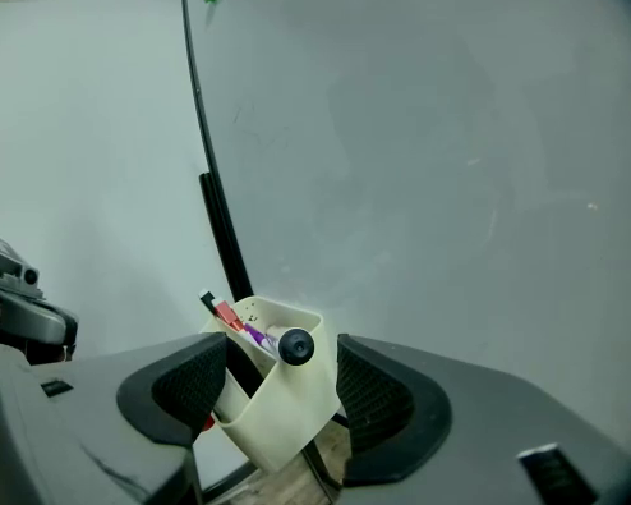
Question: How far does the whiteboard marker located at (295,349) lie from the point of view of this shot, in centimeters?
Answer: Roughly 8.1 centimeters.

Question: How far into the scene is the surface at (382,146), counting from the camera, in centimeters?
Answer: Approximately 8.6 centimeters.

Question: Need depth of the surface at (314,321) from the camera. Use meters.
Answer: Approximately 0.155 meters.

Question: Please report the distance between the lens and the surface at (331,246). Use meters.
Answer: Depth: 0.127 meters.

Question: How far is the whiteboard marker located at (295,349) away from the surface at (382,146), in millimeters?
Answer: It comes to 103 millimeters.

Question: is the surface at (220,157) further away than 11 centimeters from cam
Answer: yes

